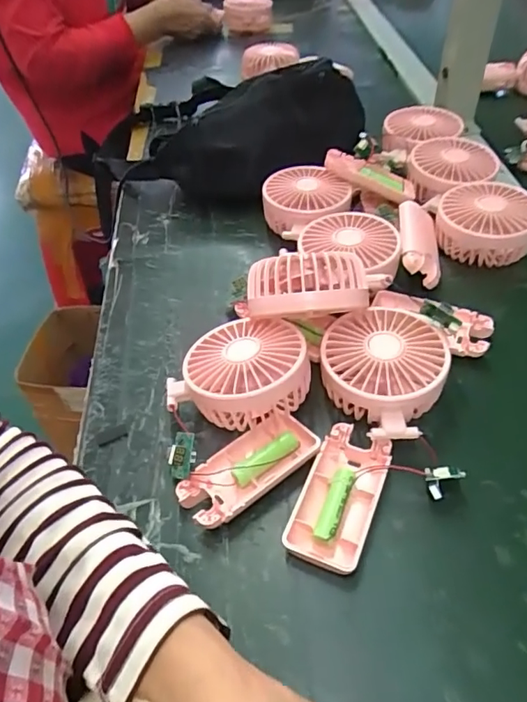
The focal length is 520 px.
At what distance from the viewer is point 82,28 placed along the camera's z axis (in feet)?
2.498

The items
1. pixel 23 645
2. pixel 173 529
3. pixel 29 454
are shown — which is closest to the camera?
pixel 23 645

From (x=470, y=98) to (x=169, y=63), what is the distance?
1.527 feet

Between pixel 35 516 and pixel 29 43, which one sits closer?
pixel 35 516

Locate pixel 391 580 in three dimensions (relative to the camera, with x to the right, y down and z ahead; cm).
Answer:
(7.4, 13.4, 30.4)

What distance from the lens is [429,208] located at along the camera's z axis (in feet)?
1.660

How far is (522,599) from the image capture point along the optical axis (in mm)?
292

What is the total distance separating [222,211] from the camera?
569 millimetres

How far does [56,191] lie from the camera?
3.265 ft

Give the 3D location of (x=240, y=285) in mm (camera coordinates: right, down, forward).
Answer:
(-20, -58, 456)

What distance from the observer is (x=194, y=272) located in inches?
19.89

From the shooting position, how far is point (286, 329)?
0.377m

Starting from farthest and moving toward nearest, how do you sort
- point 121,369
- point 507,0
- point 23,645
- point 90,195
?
point 90,195
point 507,0
point 121,369
point 23,645

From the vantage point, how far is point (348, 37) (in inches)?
35.20

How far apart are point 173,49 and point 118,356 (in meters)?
0.640

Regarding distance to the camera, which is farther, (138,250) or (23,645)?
(138,250)

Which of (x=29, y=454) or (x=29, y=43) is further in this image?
(x=29, y=43)

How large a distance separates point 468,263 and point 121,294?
1.069 feet

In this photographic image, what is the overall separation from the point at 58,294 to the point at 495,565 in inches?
41.66

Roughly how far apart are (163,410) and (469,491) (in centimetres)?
22.2

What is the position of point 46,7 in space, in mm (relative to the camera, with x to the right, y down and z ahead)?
(-318, -503, 761)

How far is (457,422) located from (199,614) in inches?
8.97

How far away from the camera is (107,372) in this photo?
0.430m
